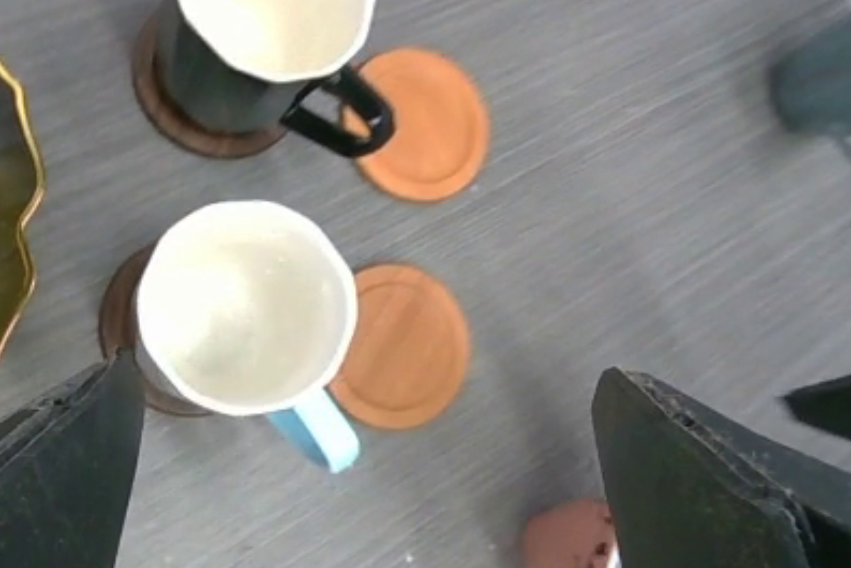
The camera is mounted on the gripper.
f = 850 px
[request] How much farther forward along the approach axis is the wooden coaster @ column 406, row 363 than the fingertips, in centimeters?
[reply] 17.6 cm
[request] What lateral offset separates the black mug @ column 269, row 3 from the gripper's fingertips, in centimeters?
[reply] Left 4.5 cm
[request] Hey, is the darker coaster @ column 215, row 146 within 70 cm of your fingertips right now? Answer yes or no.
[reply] Yes
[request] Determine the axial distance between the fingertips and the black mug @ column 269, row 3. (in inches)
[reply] 8.9 in
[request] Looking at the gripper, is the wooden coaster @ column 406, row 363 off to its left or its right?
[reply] Right
